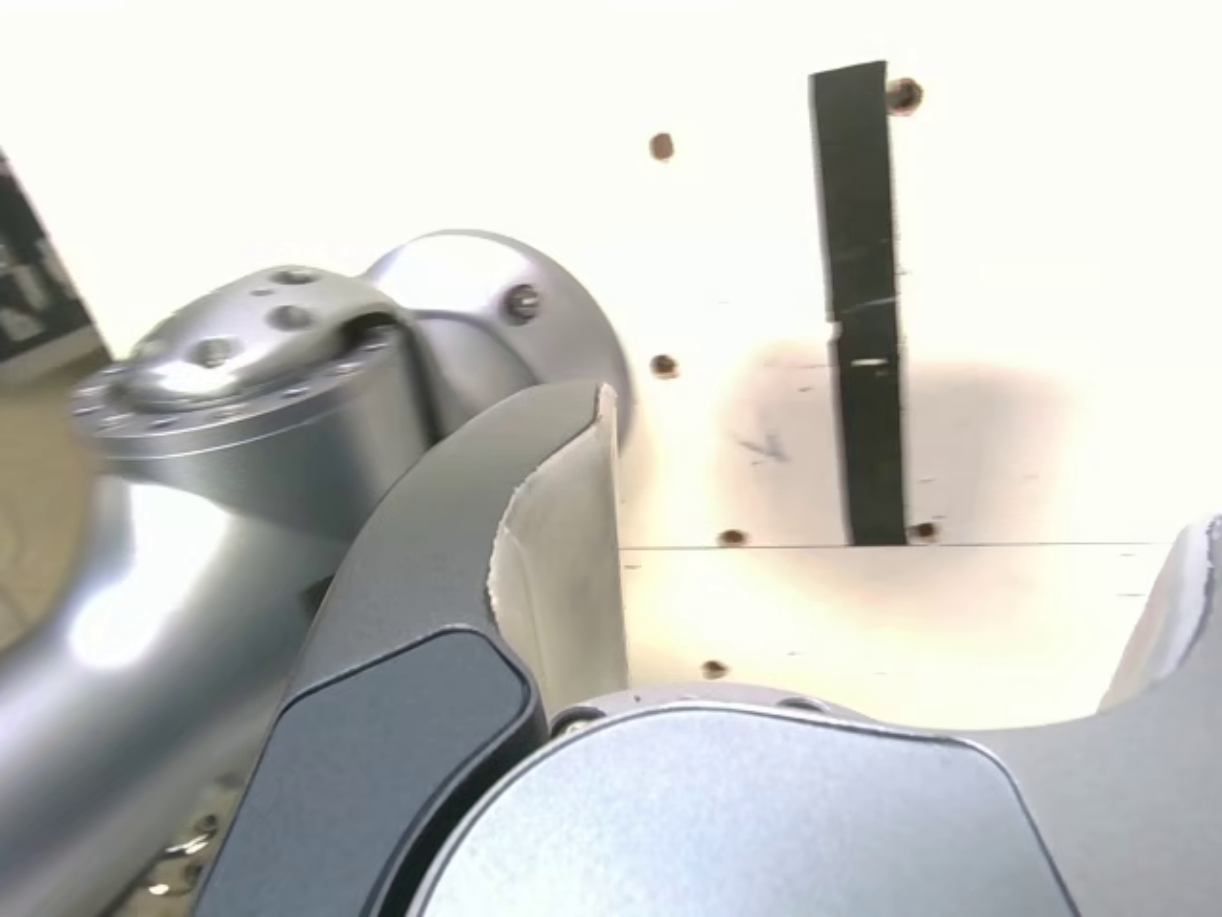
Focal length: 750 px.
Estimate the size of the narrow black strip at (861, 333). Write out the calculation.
Physical span ≈ 14.8 cm
Opposite edges: (846, 67), (874, 542)
Span in pixels = sqrt((874 - 846)^2 + (542 - 67)^2) = 476 px
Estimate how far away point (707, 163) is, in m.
0.209
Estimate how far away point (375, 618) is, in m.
0.076
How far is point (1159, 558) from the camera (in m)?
0.233
